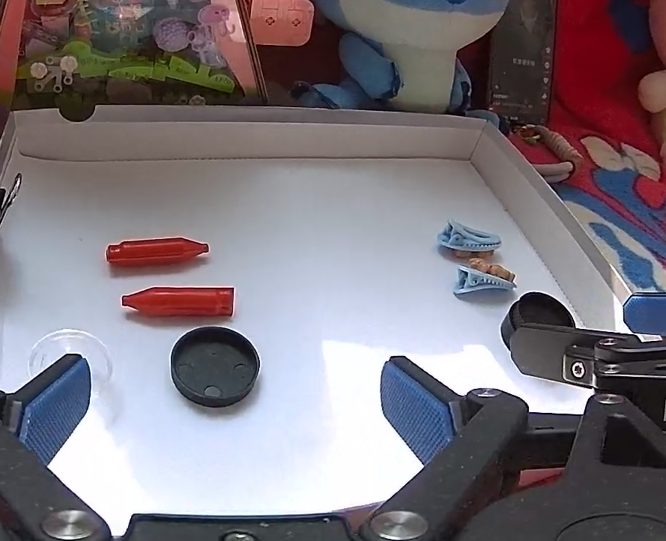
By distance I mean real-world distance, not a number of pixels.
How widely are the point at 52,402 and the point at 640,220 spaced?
0.420m

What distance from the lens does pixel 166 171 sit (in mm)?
293

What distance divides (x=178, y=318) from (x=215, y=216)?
2.77 inches

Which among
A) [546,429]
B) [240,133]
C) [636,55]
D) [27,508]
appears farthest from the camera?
[636,55]

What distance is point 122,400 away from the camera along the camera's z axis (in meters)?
0.191

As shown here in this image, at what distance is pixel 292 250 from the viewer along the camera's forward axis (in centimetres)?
27.3

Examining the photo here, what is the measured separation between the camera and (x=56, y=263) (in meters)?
0.227

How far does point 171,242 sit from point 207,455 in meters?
0.099

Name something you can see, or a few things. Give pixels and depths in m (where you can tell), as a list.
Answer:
- clear dome-like lid [52, 347]
- black round cap [214, 366]: 0.210 m
- white tray [318, 190]: 0.312 m

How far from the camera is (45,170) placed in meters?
0.267

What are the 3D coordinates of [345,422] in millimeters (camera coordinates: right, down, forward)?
(6, 59, 212)

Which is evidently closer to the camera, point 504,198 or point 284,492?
point 284,492

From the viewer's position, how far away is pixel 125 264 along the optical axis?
233 mm

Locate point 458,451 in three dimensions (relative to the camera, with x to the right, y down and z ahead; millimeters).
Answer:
(21, 29, 85)

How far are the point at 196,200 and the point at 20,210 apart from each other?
0.299ft

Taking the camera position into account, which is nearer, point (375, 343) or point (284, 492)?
point (284, 492)

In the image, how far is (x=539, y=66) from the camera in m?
0.445

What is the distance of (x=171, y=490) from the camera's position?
17.3cm
